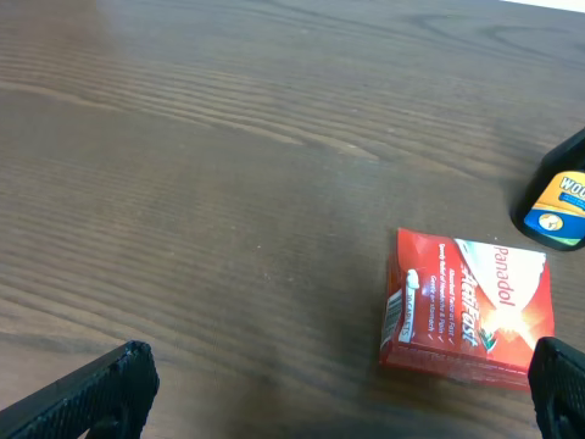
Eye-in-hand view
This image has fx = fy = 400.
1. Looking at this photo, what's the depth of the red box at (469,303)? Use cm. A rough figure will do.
20 cm
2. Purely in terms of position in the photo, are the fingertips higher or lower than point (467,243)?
lower
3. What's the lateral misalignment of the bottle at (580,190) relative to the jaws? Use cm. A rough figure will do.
right: 14 cm
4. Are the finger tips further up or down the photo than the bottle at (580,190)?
down
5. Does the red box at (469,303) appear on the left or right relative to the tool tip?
right
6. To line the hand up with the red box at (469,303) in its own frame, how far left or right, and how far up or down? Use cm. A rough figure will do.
right: 7 cm / down: 5 cm
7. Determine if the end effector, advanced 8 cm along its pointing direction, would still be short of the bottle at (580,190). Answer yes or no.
yes
